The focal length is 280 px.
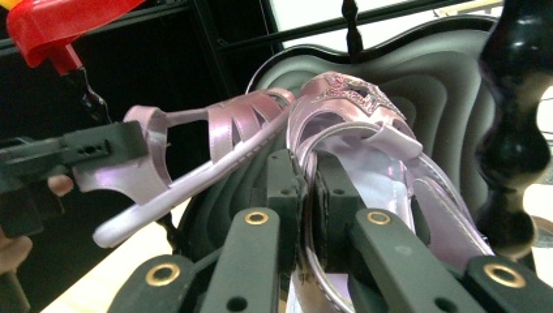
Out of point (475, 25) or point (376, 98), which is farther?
point (475, 25)

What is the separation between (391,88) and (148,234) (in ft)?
1.503

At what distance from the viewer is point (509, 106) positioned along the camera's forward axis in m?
0.068

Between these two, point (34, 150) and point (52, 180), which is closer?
point (34, 150)

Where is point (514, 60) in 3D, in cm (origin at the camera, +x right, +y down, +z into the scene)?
(5.2, -2.1, 6.2)

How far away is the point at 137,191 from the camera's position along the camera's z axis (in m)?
0.187

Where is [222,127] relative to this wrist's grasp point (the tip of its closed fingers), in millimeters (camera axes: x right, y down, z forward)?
(-46, -26, 84)

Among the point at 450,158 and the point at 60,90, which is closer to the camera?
the point at 450,158

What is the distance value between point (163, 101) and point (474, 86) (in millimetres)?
1224

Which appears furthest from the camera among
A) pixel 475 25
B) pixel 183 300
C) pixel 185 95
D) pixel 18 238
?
pixel 185 95

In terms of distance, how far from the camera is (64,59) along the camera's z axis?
0.195 meters

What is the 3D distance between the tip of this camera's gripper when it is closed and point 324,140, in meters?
0.020

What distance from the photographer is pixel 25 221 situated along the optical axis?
175 millimetres

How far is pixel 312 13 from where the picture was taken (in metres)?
1.216

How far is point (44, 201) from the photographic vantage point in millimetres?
187

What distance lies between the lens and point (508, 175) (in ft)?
0.243

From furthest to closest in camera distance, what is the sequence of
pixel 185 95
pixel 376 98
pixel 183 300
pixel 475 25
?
pixel 185 95 > pixel 475 25 > pixel 376 98 > pixel 183 300

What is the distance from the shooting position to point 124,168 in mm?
183

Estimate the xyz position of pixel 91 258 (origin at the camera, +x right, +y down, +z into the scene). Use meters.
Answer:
(-0.635, 0.356, 0.972)

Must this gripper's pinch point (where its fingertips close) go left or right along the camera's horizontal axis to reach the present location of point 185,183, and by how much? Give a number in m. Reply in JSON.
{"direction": "left", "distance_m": 0.070}

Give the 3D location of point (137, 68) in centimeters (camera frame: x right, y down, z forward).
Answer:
(-55.2, -35.0, 112.8)

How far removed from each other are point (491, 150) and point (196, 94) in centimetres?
141.1

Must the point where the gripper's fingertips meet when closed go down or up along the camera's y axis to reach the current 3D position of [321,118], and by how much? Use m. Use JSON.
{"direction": "up", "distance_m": 0.023}

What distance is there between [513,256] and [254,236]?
0.084 meters

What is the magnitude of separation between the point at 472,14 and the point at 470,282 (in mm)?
281

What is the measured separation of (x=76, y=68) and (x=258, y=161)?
0.572 feet

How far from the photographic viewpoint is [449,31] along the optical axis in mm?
257
